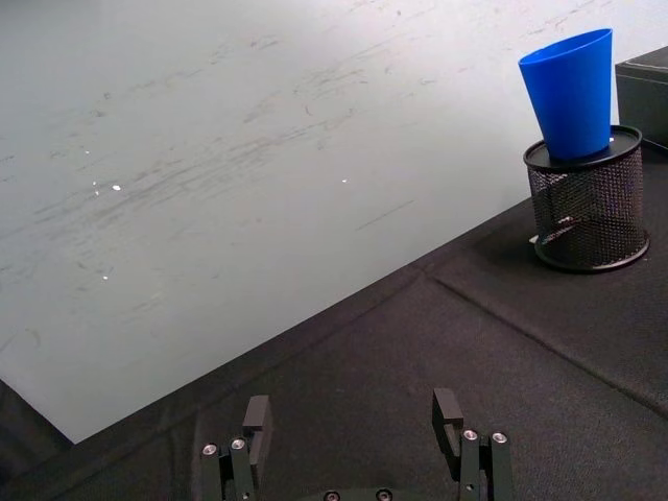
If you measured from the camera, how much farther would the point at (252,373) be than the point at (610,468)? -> about 191 mm
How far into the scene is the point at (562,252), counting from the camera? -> about 358 mm
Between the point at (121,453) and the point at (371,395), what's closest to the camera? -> the point at (371,395)
